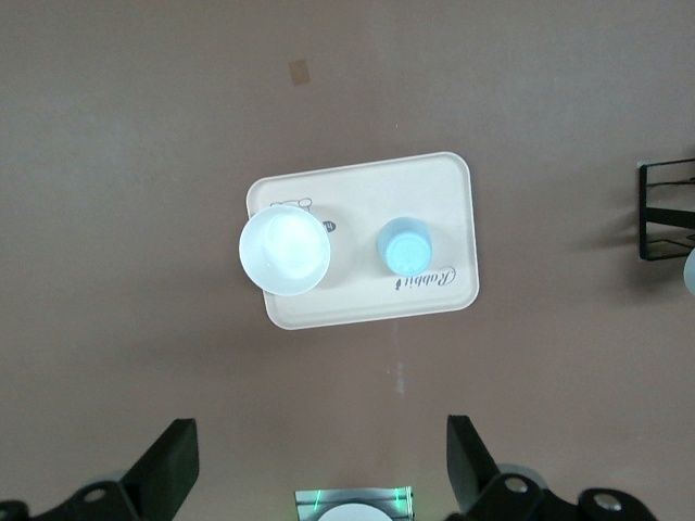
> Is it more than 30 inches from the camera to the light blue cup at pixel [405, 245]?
no
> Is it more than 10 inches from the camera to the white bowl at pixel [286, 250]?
yes
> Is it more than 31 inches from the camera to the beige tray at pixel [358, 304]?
no
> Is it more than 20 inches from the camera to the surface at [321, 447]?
yes
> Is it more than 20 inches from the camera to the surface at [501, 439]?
yes
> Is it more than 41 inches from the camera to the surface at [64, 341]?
no
